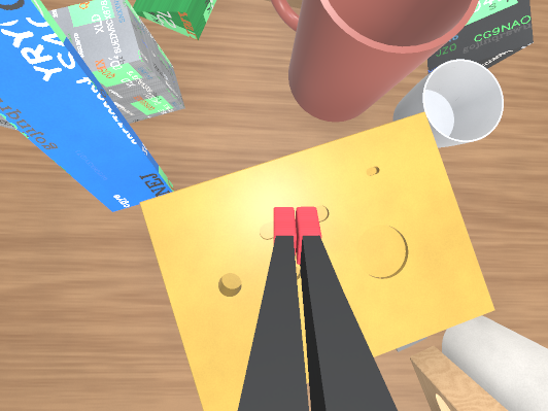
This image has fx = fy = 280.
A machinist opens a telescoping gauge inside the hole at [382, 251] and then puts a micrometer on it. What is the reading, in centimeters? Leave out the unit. 3.1
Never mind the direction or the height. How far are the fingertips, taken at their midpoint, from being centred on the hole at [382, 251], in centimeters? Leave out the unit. 5.7
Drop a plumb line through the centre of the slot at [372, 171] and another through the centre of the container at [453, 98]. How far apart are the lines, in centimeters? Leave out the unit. 8.2
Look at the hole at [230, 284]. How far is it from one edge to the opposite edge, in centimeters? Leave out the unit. 1.3
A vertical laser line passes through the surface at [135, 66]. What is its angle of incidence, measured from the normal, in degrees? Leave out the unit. 89
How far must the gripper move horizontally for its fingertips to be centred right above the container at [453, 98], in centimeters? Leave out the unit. 13.8
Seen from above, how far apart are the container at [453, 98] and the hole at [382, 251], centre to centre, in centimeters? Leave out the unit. 11.3
